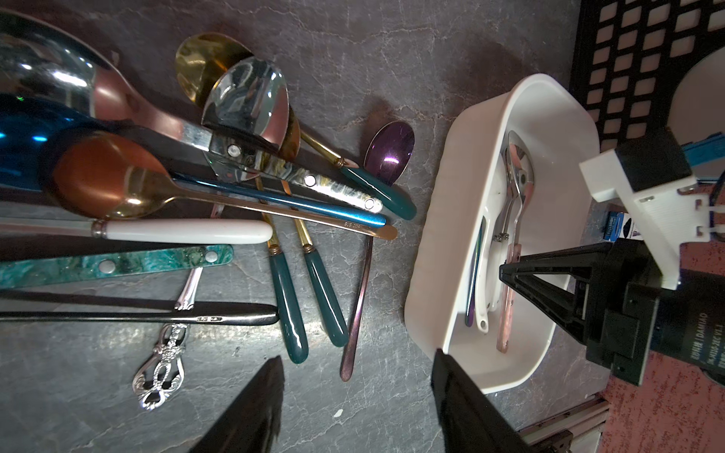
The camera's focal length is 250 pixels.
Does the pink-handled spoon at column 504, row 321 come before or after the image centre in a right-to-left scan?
before

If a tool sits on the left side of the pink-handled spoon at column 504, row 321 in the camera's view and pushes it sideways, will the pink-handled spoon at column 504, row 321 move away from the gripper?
yes

